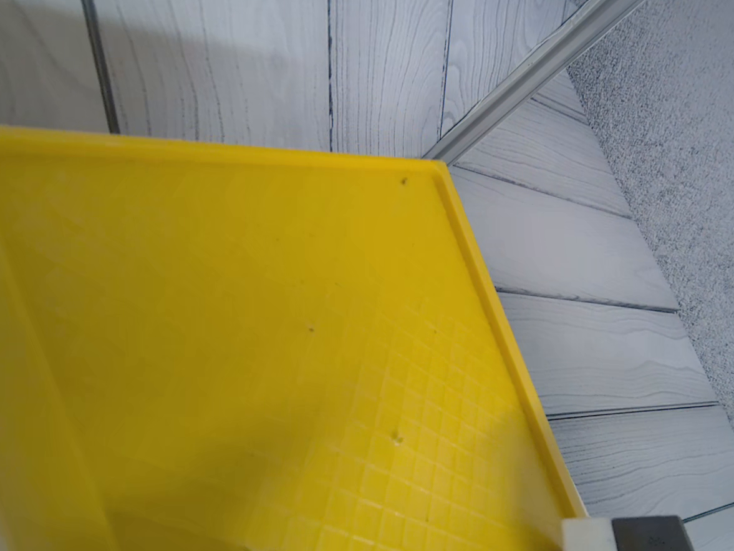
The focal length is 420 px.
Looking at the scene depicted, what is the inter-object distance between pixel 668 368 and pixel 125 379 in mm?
624

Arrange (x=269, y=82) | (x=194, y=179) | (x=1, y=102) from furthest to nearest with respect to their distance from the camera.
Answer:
1. (x=269, y=82)
2. (x=1, y=102)
3. (x=194, y=179)

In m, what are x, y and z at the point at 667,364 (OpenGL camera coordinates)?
(0.398, -0.110, -0.519)

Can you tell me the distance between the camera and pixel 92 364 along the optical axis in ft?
0.352

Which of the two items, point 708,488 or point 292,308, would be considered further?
point 708,488

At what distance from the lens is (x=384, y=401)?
5.99 inches

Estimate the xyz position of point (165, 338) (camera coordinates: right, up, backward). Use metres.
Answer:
(-0.056, -0.017, -0.120)

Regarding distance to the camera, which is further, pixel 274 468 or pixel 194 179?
pixel 194 179

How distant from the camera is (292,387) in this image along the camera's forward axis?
0.136 m

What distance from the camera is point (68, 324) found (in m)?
0.108

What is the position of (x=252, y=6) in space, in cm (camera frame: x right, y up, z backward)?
(-7.5, 16.5, -30.6)

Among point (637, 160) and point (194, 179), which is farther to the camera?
point (637, 160)

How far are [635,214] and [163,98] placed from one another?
533 millimetres

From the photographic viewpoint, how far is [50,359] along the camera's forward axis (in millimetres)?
103

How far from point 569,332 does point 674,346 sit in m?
0.127

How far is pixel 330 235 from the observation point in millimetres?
168

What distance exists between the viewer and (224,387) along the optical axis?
4.90 inches

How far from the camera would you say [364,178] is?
192mm

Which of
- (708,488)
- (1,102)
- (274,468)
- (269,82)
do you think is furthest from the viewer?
(708,488)

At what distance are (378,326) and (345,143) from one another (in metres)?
0.344

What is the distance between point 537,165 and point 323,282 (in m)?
0.495

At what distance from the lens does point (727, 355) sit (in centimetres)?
48.6

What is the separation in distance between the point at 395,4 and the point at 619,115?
330 mm
